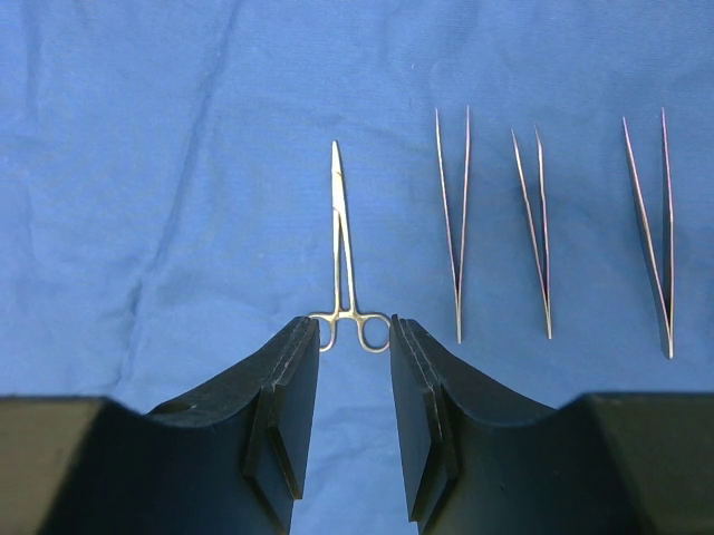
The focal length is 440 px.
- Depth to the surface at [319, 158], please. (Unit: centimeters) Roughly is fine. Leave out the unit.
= 24
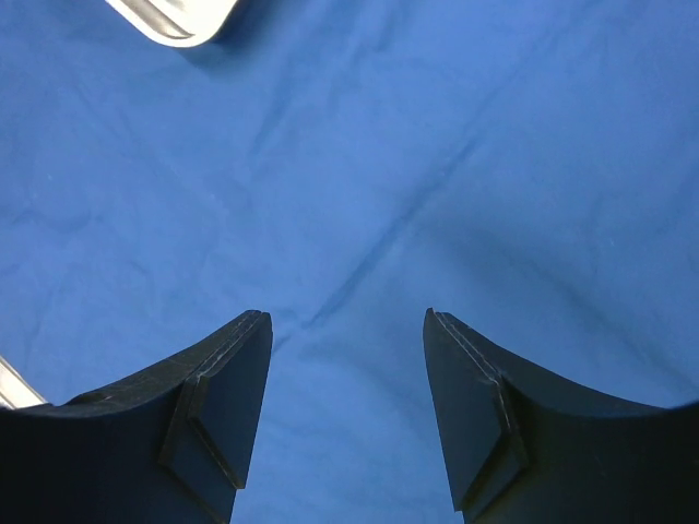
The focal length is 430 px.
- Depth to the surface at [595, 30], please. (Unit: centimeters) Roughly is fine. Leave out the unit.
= 23
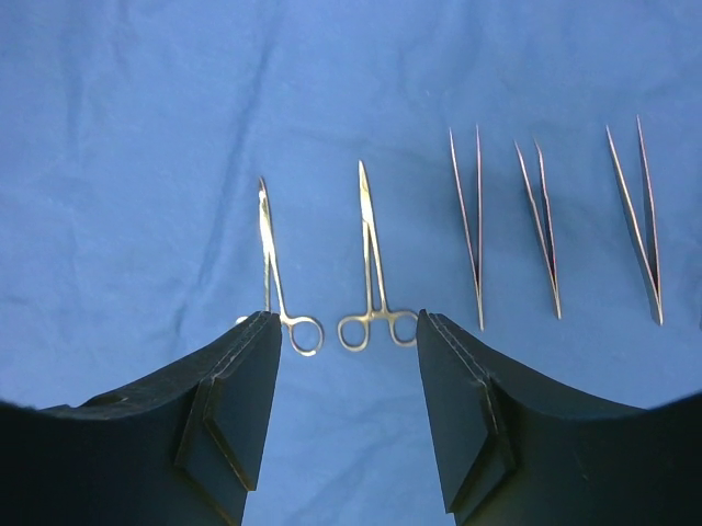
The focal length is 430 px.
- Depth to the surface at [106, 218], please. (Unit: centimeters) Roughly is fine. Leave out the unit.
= 29
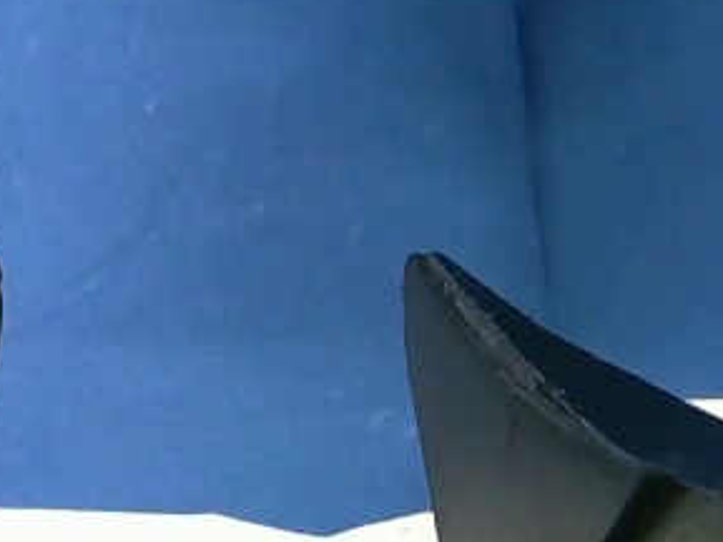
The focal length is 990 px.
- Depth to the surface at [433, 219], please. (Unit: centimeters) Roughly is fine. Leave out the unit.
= 21
